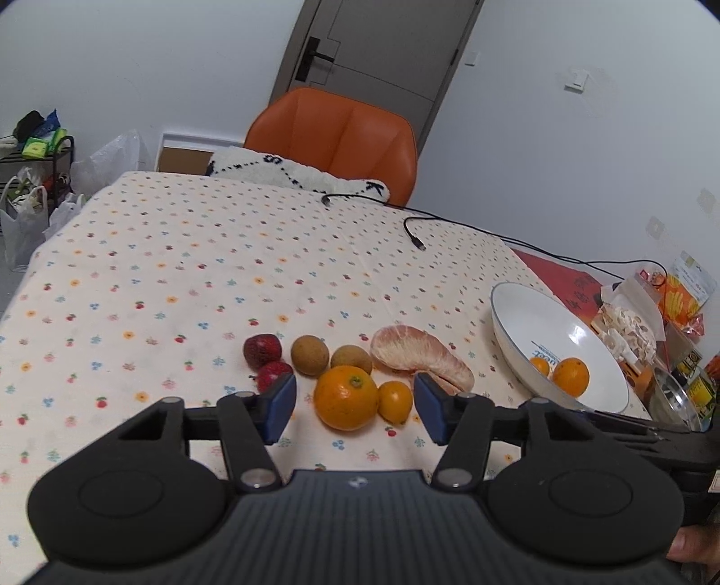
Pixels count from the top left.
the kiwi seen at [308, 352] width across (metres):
0.025
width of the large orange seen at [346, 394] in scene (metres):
0.036
